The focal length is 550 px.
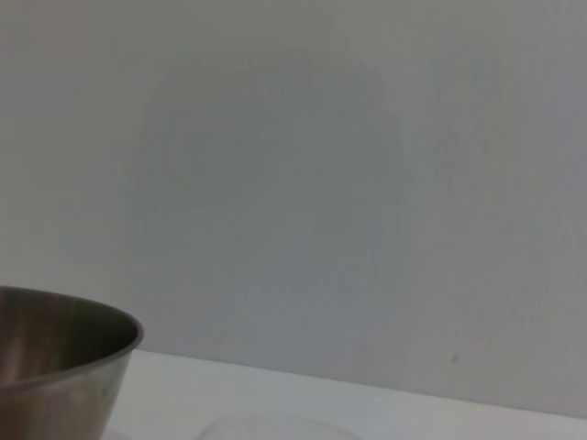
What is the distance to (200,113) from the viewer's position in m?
0.526

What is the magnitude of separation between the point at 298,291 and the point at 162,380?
147 mm

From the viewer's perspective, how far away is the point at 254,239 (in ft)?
1.754

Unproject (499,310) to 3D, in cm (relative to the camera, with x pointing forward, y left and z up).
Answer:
(50.2, -17.9, -8.0)

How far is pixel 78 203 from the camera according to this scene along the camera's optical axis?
1.861 feet

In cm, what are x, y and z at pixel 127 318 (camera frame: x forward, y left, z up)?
(31.1, 9.6, -5.4)

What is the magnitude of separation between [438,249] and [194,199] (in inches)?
9.28

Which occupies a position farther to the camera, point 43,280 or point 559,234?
point 43,280

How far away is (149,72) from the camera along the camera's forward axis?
1.742ft

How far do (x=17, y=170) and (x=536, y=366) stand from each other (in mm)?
537

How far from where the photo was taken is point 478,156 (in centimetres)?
48.3

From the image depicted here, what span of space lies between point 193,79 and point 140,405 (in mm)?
293

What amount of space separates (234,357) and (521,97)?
1.170ft

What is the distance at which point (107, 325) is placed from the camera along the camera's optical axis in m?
0.321

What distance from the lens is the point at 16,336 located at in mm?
347

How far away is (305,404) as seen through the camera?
481mm

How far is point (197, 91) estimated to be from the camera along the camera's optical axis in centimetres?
52.4

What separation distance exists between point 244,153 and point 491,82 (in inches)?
8.89

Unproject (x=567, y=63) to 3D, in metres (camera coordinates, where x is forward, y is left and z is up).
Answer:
(0.455, -0.217, 0.128)
